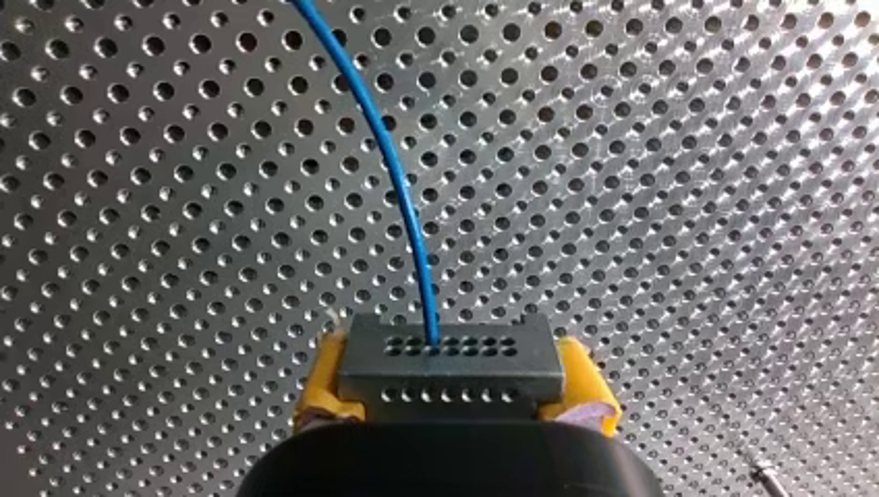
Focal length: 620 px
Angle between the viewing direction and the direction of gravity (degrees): 30
